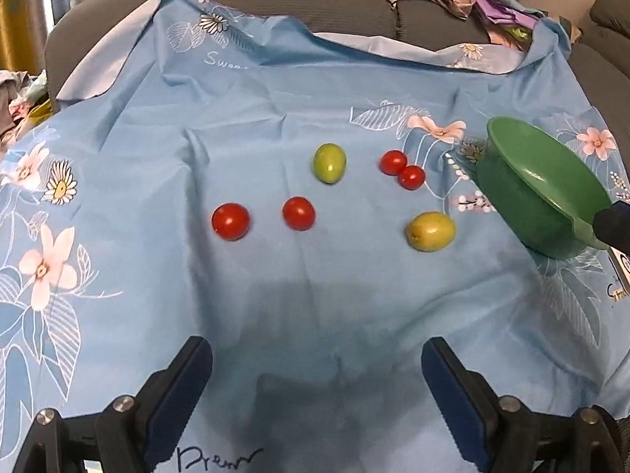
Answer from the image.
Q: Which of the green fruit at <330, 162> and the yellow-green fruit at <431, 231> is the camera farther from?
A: the green fruit
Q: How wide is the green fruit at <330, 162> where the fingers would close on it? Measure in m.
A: roughly 0.034 m
